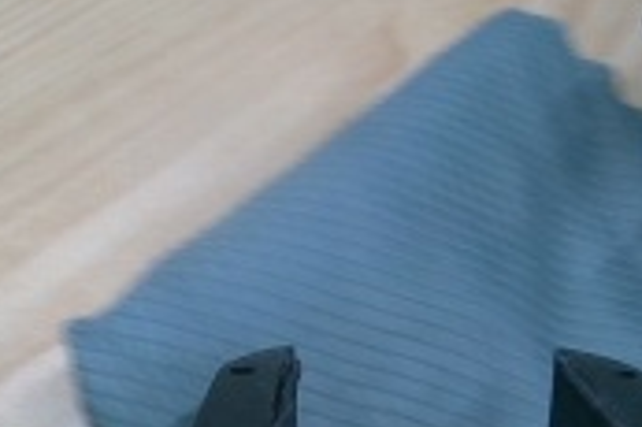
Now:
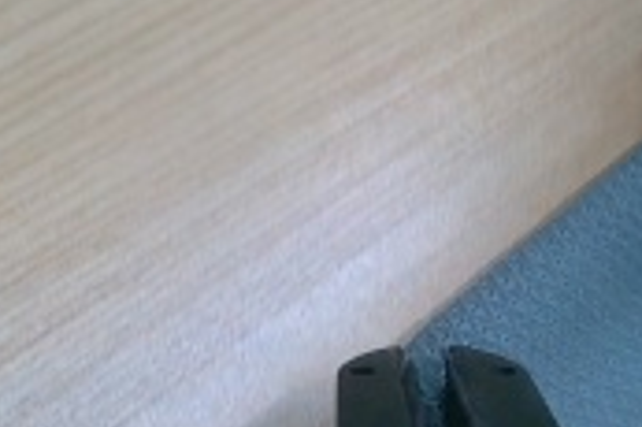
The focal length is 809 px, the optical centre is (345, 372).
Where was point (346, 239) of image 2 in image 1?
[112, 183]
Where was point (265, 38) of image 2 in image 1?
[52, 38]
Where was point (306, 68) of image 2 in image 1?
[86, 57]
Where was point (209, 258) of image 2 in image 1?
out of view
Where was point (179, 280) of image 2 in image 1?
out of view
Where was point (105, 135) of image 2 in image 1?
out of view
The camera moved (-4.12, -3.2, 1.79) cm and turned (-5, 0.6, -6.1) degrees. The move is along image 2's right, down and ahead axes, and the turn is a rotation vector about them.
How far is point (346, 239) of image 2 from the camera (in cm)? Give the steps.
Match in image 1: (112, 183)
Lens distortion: small
Without the rotation = (112, 183) rotated by (5, -0.6, 6.1) degrees = (122, 81)
Shift in x = 122 - 346 = -224 px
Pixels from centre = 122 - 345 = -223 px
Depth = (focal length * move right - pixels from centre * move ahead) / shift = (809 * (-4.12) - (-223) * 1.79) / (-224) = (-3333.08 - (-399.17)) / (-224) = -2933.91 / (-224) = 13.1 cm
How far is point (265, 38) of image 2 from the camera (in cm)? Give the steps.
Match in image 1: (52, 38)
Lens distortion: small
Without the rotation = (52, 38) rotated by (5, -0.6, 6.1) degrees = (72, -81)
Shift in x = 72 - 265 = -193 px
Pixels from centre = 72 - 345 = -273 px
Depth = (focal length * move right - pixels from centre * move ahead) / shift = (809 * (-4.12) - (-273) * 1.79) / (-193) = (-3333.08 - (-488.67)) / (-193) = -2844.41 / (-193) = 14.7 cm
